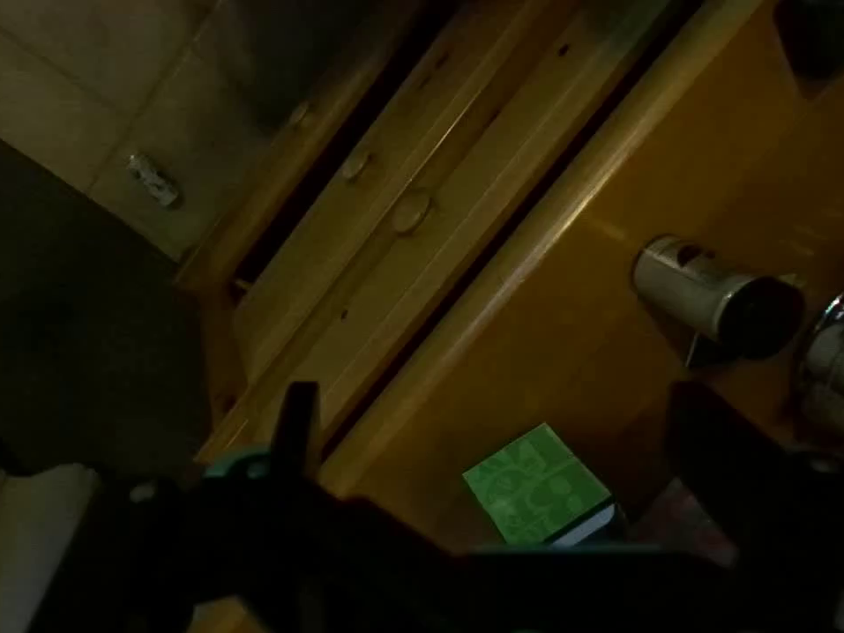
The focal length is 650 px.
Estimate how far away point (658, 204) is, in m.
0.40
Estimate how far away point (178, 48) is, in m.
0.90
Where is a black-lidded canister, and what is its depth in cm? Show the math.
Position in the image: (691, 282)
Endpoints: (635, 262), (794, 333)
Apparent size = sqrt((794 - 635)**2 + (333 - 262)**2) = 174 px
Physical size ~ 10.0 cm
Distance from the camera = focal length * physical size / apparent size = 650 * 10.0 / 174 = 37.4 cm
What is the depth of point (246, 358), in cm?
59.1
